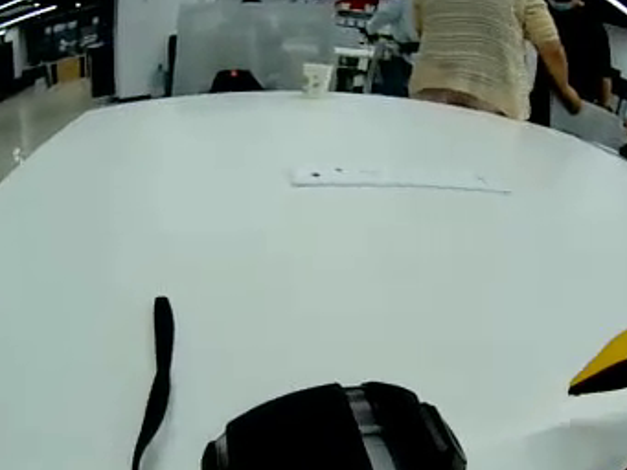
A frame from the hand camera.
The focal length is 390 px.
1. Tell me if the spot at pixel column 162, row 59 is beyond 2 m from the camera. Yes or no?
yes
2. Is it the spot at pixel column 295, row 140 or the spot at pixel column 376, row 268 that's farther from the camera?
the spot at pixel column 295, row 140
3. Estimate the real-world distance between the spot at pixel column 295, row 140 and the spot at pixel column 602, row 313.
0.478 m
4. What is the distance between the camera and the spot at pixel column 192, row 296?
0.270 m
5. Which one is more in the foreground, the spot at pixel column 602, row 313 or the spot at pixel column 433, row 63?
the spot at pixel column 602, row 313
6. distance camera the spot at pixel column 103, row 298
0.264 m
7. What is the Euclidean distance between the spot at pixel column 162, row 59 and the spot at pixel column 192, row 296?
5.030 m
